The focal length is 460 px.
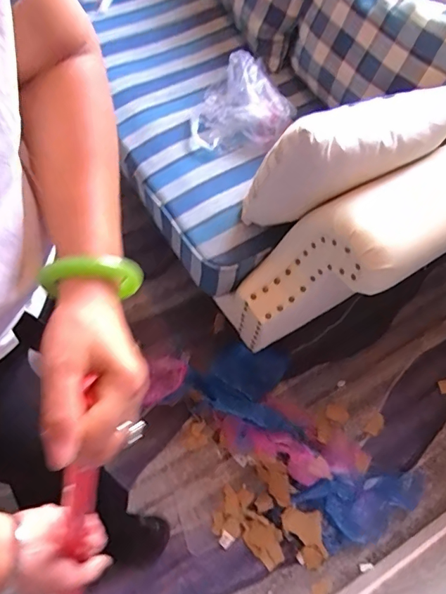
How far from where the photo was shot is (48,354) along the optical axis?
29.2cm

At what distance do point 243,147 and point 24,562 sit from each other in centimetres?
95.4

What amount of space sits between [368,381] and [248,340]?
387 millimetres

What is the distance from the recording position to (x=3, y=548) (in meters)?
0.392

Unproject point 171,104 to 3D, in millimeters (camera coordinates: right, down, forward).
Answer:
(-135, -504, 1201)

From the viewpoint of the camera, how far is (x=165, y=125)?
1160 mm

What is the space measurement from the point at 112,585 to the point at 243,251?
849 millimetres

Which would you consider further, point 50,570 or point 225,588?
point 225,588

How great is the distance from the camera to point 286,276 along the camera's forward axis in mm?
1001

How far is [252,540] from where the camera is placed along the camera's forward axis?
3.688 feet

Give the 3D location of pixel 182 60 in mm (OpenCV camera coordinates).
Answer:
(-113, -662, 1282)

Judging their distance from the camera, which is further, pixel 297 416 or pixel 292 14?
pixel 297 416

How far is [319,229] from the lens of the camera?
2.857ft

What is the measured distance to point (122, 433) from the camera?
309mm

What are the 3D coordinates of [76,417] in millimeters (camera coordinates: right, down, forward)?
(-91, 75, 284)

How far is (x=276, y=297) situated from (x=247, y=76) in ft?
1.705

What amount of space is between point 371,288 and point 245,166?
43.7 centimetres

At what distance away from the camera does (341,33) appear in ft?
3.269

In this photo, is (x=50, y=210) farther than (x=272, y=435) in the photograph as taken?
No

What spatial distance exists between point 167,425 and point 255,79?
2.907 feet

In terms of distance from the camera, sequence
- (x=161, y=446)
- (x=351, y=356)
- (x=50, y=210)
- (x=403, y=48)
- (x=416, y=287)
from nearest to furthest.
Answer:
(x=50, y=210), (x=403, y=48), (x=161, y=446), (x=351, y=356), (x=416, y=287)

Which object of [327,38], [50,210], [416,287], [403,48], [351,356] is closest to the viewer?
[50,210]

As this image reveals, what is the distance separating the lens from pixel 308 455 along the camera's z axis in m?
1.094
